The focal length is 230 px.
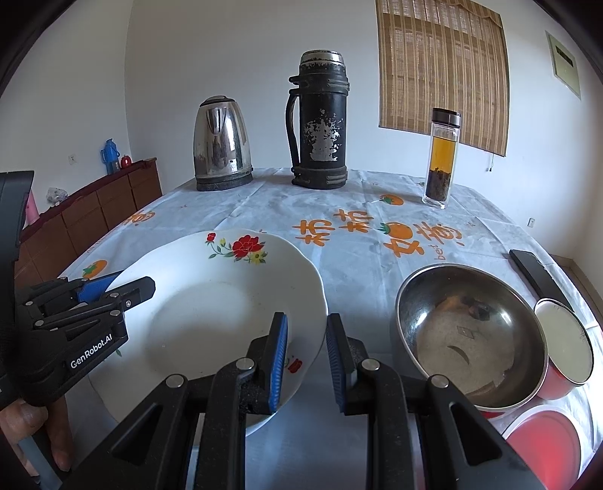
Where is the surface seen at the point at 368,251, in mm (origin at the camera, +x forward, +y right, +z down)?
(293, 84, -10)

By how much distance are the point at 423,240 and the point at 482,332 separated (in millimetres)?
206

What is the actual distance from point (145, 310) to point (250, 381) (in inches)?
5.46

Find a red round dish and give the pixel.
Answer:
(542, 441)

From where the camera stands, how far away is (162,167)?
196.7 centimetres

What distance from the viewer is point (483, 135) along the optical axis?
125.0cm

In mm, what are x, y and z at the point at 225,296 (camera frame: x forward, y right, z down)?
(179, -63, 30)

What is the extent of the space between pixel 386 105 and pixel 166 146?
2.057 metres

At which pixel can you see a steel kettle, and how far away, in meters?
[222, 147], 0.501 meters

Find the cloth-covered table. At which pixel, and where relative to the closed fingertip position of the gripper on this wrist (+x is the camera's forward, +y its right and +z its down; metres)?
[264, 204], offset (0.307, -0.078, -0.144)

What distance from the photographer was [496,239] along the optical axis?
12.87 inches

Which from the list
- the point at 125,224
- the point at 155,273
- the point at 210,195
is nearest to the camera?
the point at 155,273

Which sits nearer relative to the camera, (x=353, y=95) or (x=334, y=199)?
(x=334, y=199)

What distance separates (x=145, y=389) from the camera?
0.103 m

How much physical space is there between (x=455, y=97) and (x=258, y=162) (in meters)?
1.739

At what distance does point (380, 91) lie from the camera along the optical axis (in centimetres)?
132.1

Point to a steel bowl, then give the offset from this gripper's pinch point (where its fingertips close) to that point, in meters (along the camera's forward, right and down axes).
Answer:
(471,332), offset (0.011, 0.131, 0.021)

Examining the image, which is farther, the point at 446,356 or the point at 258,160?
the point at 258,160

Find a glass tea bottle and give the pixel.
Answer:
[441, 162]

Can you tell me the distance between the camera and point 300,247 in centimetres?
30.2

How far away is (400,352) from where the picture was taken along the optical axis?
0.374 ft

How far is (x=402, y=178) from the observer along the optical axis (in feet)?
2.048

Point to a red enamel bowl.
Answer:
(565, 347)
